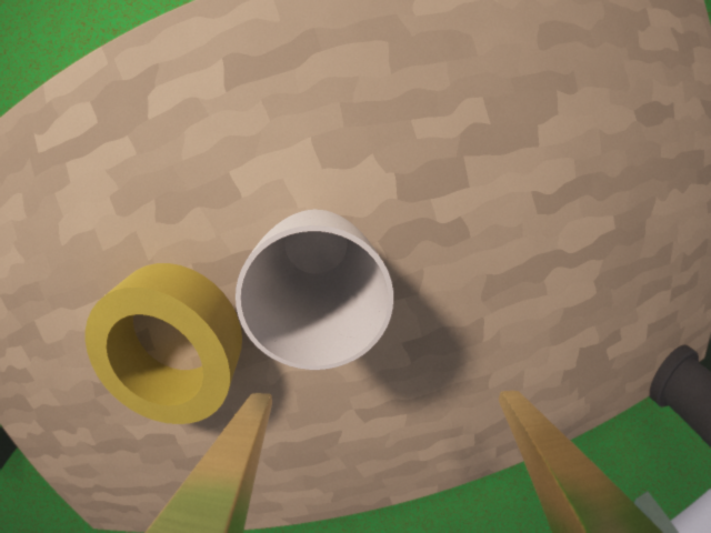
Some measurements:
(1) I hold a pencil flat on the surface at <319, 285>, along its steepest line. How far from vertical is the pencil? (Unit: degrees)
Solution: 12
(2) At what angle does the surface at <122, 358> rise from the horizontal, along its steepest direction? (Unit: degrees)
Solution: 90
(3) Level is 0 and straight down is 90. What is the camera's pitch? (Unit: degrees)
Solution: 70
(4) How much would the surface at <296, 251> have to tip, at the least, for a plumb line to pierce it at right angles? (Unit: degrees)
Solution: 0
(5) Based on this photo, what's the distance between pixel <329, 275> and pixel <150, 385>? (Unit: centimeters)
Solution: 16.6
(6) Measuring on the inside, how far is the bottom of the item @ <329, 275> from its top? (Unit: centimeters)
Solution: 9.7
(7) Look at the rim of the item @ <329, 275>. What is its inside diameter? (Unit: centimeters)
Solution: 6.6
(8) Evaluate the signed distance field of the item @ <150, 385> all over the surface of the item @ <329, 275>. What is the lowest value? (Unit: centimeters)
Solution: 4.7
